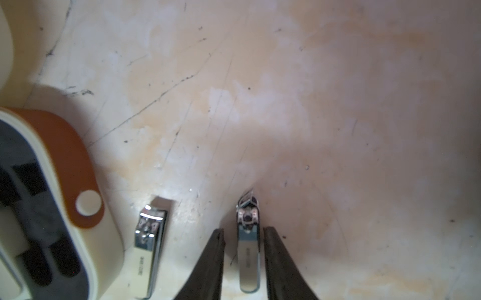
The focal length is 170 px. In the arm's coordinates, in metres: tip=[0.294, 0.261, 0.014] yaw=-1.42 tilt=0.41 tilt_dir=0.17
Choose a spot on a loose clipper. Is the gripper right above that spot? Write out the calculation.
Loose clipper: pixel (248, 256)
Spot straight below the gripper: (241, 244)
Error right in the picture: about 0.003 m
Error up in the picture: about -0.006 m
Picture right, in the arm's axes = (cos(yaw), sin(yaw)) = (cos(-1.42), sin(-1.42)) = (0.150, -0.989)
Picture up, in the arm's axes = (-sin(yaw), cos(yaw)) = (0.989, 0.150)
Move = error right * picture right + error up * picture up = 0.003 * (0.150, -0.989) + (-0.006) * (0.989, 0.150) = (-0.005, -0.004) m
Goal = tip + move = (0.294, 0.261) + (-0.005, -0.004) = (0.289, 0.257) m
Length of the move = sqrt((-0.005)^2 + (-0.004)^2) = 0.006 m
Lined up (within 0.02 m)? 0.006 < 0.02, so yes
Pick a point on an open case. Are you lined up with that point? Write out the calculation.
Open case: pixel (109, 249)
Spot straight below the gripper: (241, 244)
Error right in the picture: about -0.072 m
Error up in the picture: about 0.000 m
Picture right, in the arm's axes = (cos(yaw), sin(yaw)) = (cos(-1.42), sin(-1.42)) = (0.150, -0.989)
Picture up, in the arm's axes = (-sin(yaw), cos(yaw)) = (0.989, 0.150)
Move = error right * picture right + error up * picture up = -0.072 * (0.150, -0.989) + 0.000 * (0.989, 0.150) = (-0.011, 0.071) m
Goal = tip + move = (0.294, 0.261) + (-0.011, 0.071) = (0.283, 0.332) m
Length of the move = sqrt((-0.011)^2 + 0.071^2) = 0.072 m
Lined up (within 0.02 m)? 0.072 >= 0.02, so no
